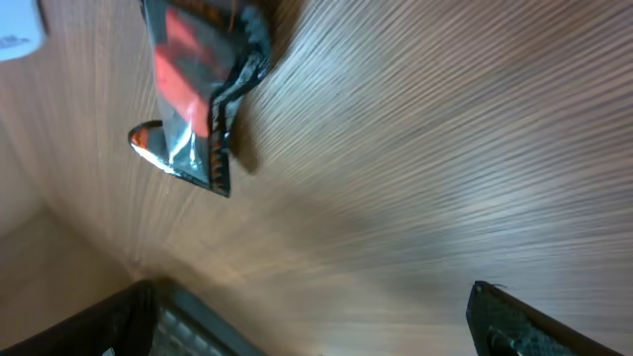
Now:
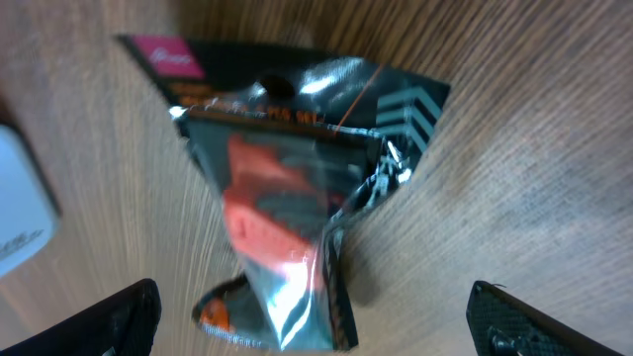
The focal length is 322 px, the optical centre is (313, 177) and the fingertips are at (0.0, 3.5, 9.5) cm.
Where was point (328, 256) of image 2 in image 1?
[216, 115]
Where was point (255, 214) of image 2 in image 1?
[172, 68]
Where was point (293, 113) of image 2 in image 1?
[205, 6]
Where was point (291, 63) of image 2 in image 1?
out of view
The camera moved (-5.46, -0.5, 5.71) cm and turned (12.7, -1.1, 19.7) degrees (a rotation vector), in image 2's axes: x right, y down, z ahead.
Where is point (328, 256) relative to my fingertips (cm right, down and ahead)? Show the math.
Same point in image 1: (216, 115)
Lens distortion: small
Without the rotation = (216, 115) rotated by (-12.7, 1.1, -19.7) degrees = (220, 221)
Shift in x = 220 - 328 = -108 px
Pixels from centre = 220 - 313 = -93 px
Depth = (focal length * move right - pixels from centre * move ahead) / shift = (322 * (-5.46) - (-93) * 5.71) / (-108) = (-1758.12 - (-531.03)) / (-108) = -1227.09 / (-108) = 11.4 cm
Right of the camera = (x - centre x) * depth / focal length = (328 - 313) * 11.4 / 322 = 0.5 cm
Down from the camera = (y - centre y) * depth / focal length = (256 - 177) * 11.4 / 322 = 2.8 cm
From the fingertips = (right, down, depth) - fingertips = (0.5, 2.8, 11.4) - (0.0, 3.5, 9.5) = (0.5, -0.7, 1.9) cm
Would closing now pinch that exact spot? no
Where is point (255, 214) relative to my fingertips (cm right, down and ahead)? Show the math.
Same point in image 1: (172, 68)
Lens distortion: small
Without the rotation = (172, 68) rotated by (-12.7, 1.1, -19.7) degrees = (168, 192)
Shift in x = 168 - 255 = -87 px
Pixels from centre = 168 - 313 = -145 px
Depth = (focal length * move right - pixels from centre * move ahead) / shift = (322 * (-5.46) - (-145) * 5.71) / (-87) = (-1758.12 - (-827.95)) / (-87) = -930.17 / (-87) = 10.7 cm
Right of the camera = (x - centre x) * depth / focal length = (255 - 313) * 10.7 / 322 = -1.9 cm
Down from the camera = (y - centre y) * depth / focal length = (214 - 177) * 10.7 / 322 = 1.2 cm
From the fingertips = (right, down, depth) - fingertips = (-1.9, 1.2, 10.7) - (0.0, 3.5, 9.5) = (-1.9, -2.3, 1.2) cm
Would closing now pinch that exact spot? no
